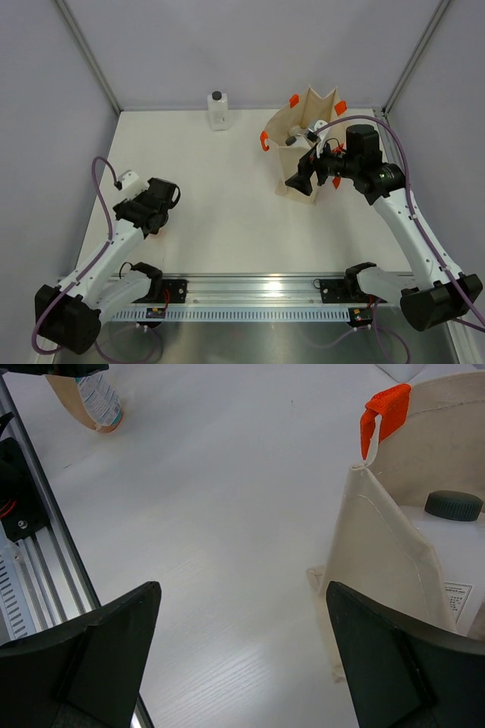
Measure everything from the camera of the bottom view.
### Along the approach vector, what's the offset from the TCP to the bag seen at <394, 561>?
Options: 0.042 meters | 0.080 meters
0.042 meters

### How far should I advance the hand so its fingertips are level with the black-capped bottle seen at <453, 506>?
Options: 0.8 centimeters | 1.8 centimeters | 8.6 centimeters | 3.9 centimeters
8.6 centimeters

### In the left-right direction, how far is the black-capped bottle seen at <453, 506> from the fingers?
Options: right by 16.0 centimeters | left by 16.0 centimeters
right by 16.0 centimeters

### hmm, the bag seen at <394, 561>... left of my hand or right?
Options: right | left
right

